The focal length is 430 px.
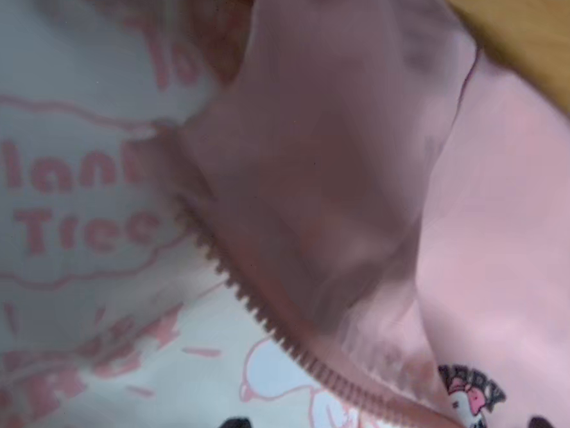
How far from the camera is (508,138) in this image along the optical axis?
16.5 centimetres

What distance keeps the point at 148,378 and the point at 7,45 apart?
82 mm

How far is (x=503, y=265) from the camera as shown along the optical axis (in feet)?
0.58

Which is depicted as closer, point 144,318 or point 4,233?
point 4,233

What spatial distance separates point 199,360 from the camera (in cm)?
13.5

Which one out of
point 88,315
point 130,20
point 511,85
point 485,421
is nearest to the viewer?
point 130,20

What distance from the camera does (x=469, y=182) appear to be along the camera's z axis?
0.562ft

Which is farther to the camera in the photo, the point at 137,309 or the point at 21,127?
the point at 137,309

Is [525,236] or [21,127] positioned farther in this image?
[525,236]

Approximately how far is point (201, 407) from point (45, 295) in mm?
52

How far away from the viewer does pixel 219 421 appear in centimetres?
13.6

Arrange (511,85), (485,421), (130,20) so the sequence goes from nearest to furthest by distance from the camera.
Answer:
(130,20), (511,85), (485,421)

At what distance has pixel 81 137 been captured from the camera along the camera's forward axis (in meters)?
0.09

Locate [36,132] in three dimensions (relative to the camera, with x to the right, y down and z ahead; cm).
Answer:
(-4.5, -1.5, 9.4)

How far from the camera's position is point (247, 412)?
13.9 centimetres

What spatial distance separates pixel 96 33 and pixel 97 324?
0.207 ft

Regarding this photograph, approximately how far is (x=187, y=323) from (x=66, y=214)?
1.78 inches

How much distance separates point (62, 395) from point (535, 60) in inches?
9.00

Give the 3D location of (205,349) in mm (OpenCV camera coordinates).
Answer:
(-21, 36, 135)

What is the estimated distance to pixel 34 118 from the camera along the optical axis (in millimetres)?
93

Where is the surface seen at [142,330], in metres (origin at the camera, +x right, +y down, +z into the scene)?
(-0.035, 0.028, 0.125)

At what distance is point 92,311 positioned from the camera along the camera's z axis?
0.11m

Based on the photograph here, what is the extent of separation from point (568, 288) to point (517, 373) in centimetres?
4.5
